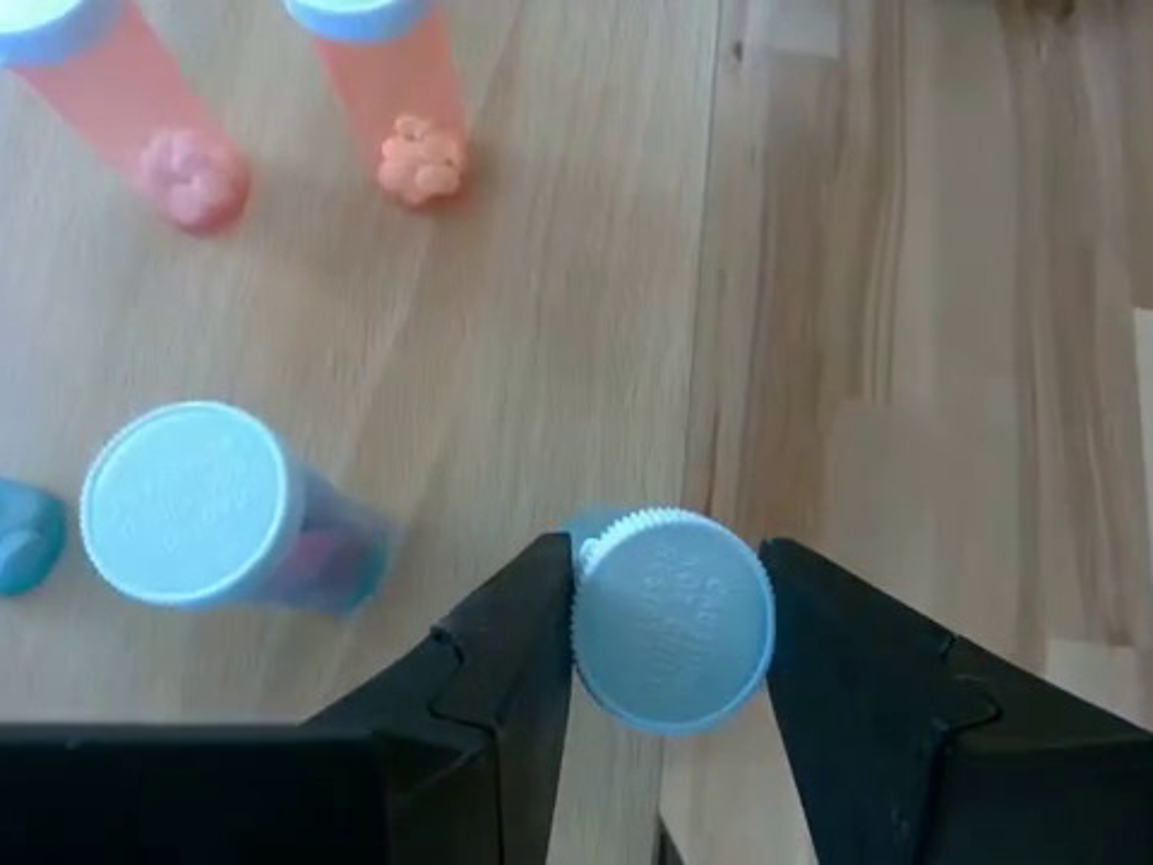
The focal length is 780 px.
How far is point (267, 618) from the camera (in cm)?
15.2
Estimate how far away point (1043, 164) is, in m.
0.348
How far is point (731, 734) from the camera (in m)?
0.284
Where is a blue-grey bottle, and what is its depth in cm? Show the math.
Location: (671, 618)
Edge pixels: (670, 507), (675, 733)
Size in pixels = sqrt((675 - 670)^2 + (733 - 507)^2) = 226 px
Actual size ≈ 2.6 cm
Distance = focal length * actual size / size in pixels = 780 * 2.6 / 226 = 9.0 cm
